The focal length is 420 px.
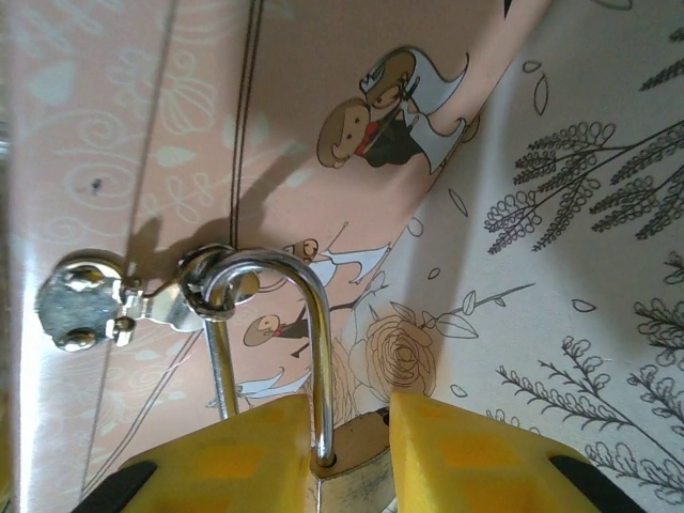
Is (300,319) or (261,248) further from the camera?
(300,319)

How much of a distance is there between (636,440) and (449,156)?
7.0 cm

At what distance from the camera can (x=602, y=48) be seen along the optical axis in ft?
0.252

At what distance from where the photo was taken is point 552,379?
3.41 inches

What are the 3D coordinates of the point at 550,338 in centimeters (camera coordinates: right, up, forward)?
(4.3, -1.7, 8.6)

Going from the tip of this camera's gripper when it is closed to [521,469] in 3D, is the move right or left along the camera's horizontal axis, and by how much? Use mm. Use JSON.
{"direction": "right", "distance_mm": 25}

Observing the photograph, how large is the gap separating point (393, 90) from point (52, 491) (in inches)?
5.07

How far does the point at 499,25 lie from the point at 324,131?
0.041 m

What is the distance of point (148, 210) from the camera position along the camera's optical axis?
6.4 centimetres

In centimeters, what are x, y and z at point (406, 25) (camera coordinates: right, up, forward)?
(1.0, 3.9, 7.0)

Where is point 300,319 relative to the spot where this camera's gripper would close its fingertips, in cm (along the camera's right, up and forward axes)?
(-1.4, 1.8, 2.4)

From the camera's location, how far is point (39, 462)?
9.5cm

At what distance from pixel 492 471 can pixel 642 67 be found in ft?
0.238

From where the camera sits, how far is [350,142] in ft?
0.264

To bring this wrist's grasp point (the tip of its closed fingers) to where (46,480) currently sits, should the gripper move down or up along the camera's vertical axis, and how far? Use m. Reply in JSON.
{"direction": "down", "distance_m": 0.020}

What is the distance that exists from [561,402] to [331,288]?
6.1cm

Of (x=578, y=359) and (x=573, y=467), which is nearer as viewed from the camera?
(x=573, y=467)

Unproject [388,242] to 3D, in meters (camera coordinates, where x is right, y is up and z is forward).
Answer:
(0.012, 0.004, 0.115)

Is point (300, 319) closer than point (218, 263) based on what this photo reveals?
No

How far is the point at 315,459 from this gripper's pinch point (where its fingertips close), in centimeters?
1.5

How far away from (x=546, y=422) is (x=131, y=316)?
0.086 m

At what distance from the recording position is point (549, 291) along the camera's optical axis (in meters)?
0.086

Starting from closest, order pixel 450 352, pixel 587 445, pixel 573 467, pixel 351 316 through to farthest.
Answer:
1. pixel 573 467
2. pixel 587 445
3. pixel 450 352
4. pixel 351 316

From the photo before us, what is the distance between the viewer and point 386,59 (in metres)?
0.072

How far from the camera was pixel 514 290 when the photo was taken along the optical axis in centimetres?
9.2

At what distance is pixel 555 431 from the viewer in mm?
87

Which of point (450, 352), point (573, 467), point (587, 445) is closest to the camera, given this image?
point (573, 467)
